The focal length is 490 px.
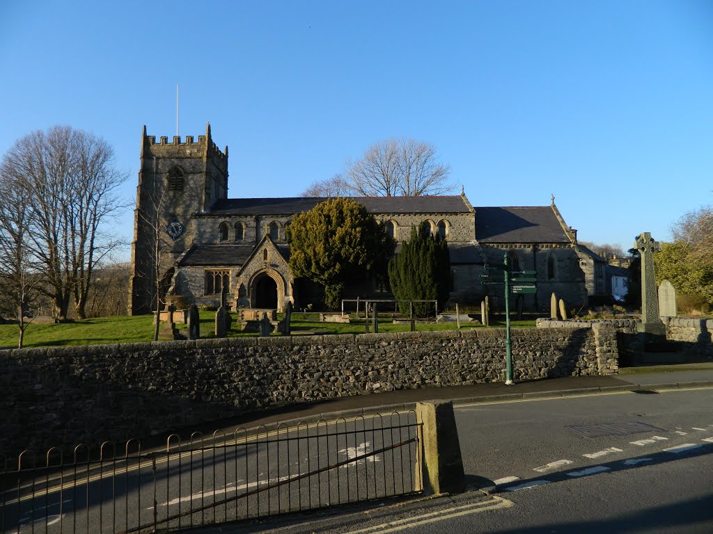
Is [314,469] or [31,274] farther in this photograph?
[31,274]

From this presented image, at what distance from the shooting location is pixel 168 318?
2203cm

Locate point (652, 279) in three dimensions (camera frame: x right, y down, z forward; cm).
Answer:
(1096, 45, 1831)

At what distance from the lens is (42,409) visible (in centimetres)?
1254

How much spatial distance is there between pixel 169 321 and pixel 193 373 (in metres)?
7.49

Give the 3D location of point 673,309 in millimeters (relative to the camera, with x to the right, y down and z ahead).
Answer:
(12951, 1749, 20172)

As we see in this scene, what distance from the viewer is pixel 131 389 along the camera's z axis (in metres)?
12.9

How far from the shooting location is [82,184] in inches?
1419

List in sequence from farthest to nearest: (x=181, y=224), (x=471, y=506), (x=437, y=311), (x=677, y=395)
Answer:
1. (x=181, y=224)
2. (x=437, y=311)
3. (x=677, y=395)
4. (x=471, y=506)

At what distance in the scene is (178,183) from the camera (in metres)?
41.8

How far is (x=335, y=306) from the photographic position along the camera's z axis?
111 ft

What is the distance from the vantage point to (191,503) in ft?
21.7

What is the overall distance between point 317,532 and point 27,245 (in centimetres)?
3288

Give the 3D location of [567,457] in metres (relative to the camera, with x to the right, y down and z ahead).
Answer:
(3.29, 2.96, 7.69)

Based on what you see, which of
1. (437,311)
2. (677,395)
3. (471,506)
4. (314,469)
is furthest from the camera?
(437,311)

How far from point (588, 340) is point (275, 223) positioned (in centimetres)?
2944

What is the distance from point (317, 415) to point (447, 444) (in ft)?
19.9

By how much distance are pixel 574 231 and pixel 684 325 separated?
23592mm

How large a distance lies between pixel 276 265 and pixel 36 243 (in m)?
15.8

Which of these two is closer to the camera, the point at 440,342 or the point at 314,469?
the point at 314,469

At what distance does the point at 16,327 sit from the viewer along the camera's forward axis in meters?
24.1

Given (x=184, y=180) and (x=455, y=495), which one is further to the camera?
(x=184, y=180)

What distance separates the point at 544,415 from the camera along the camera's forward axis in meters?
10.6
